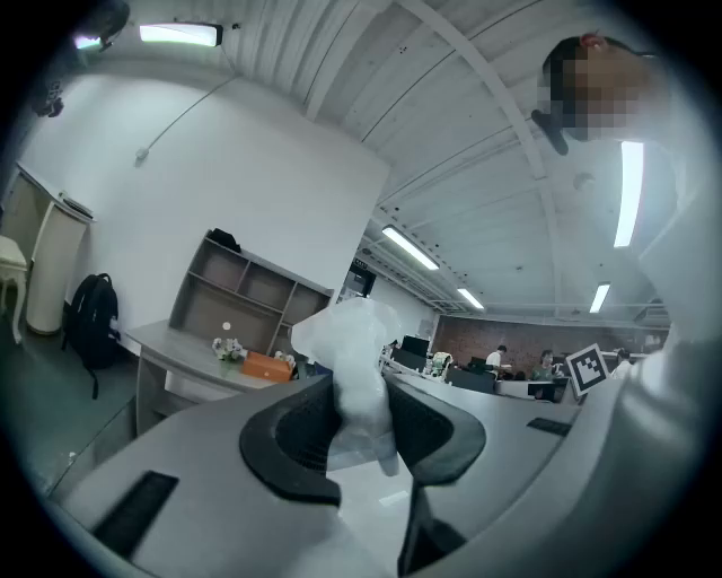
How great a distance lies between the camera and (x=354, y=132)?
55.04 inches

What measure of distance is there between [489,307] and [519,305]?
86.5 centimetres

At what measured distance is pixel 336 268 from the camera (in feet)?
4.28

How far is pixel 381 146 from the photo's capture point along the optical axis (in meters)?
1.48

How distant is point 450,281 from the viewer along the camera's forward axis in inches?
132.81

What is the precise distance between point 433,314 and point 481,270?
9.146 feet

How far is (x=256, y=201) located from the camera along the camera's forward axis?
3.259 feet

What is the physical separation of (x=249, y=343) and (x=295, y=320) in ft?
1.14

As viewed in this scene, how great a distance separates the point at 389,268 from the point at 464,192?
2.89 metres

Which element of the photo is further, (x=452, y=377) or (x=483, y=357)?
(x=483, y=357)

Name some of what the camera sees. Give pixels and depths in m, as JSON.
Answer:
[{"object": "orange box", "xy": [267, 366], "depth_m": 0.749}]

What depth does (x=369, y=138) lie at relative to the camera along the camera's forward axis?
1.43m

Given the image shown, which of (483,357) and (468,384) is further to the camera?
(483,357)

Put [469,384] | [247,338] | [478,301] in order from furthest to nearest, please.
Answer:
[478,301]
[469,384]
[247,338]

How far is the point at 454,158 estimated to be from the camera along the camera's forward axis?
131.0cm

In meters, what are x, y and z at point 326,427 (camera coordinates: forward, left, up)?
(0.080, 0.020, -0.079)

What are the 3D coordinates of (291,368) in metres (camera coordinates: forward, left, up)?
(0.926, 0.417, -0.479)

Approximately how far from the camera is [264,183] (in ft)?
3.33
